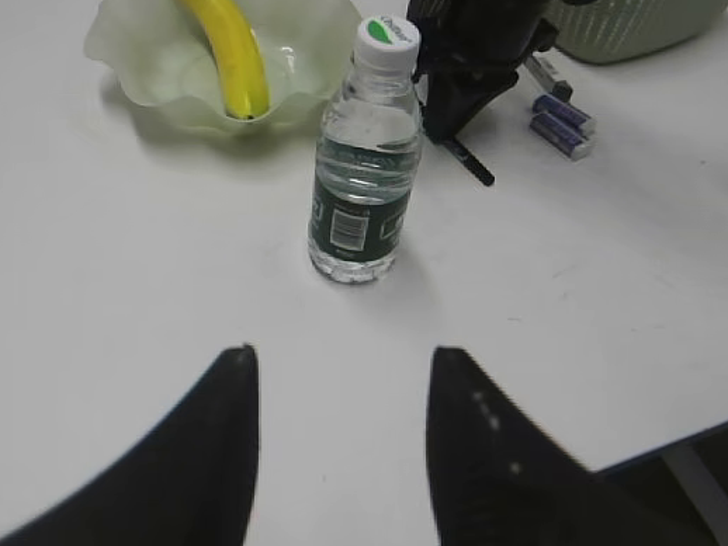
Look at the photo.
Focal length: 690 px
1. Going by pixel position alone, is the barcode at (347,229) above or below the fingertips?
The barcode at (347,229) appears above the fingertips in the picture.
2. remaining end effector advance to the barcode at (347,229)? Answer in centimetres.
27.0 cm along the approach axis.
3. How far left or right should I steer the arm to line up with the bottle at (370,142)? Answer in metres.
Just about 0.018 m to the right.
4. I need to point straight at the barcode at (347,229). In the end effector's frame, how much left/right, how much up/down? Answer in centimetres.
You'd move 0.7 cm to the right and 7.7 cm down.
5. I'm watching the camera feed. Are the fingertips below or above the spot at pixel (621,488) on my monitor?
In the photo, the fingertips are above the spot at pixel (621,488).
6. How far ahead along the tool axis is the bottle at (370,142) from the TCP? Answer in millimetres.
That'd be 249 mm.
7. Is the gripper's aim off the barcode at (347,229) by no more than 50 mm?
No.
